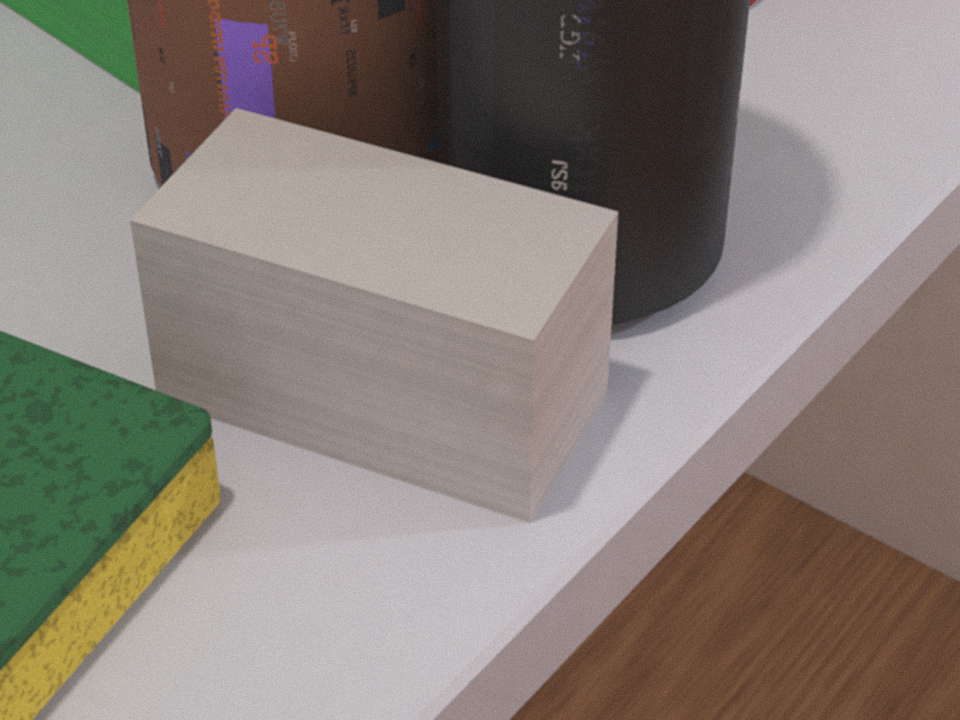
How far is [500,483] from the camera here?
409mm

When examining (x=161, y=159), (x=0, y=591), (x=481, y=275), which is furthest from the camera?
(x=161, y=159)

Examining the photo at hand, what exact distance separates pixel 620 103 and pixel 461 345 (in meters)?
0.065

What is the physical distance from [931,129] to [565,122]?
14.5cm

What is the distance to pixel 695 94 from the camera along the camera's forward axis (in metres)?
0.418

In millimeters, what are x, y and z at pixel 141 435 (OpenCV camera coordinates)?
(-68, 15, 395)

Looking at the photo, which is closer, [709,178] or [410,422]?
[410,422]

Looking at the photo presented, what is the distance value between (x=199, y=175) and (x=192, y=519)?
7.3 centimetres

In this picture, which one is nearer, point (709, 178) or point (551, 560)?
point (551, 560)

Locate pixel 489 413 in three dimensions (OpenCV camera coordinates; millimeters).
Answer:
(2, 11, 397)

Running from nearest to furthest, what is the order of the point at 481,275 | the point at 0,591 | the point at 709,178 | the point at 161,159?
1. the point at 0,591
2. the point at 481,275
3. the point at 709,178
4. the point at 161,159

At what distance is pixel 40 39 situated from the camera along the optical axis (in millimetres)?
551

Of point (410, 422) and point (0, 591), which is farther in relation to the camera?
point (410, 422)

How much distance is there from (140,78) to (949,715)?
1067 mm

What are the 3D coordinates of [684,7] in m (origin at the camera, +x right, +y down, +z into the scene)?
(0.042, -0.072, 0.400)

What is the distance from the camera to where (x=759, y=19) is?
558 millimetres

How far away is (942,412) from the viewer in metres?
1.414

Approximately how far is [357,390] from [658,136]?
0.084m

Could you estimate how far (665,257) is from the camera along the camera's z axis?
444 millimetres

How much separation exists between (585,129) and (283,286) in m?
0.072

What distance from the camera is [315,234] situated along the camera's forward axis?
403mm

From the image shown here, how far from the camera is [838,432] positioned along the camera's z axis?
1492 mm

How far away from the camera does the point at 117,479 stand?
38.6 cm
